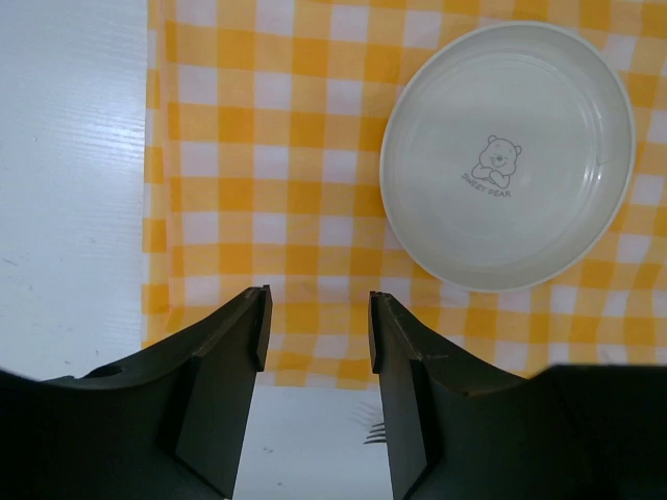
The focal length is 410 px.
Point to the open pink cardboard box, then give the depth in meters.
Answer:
I don't see the open pink cardboard box anywhere in the frame.
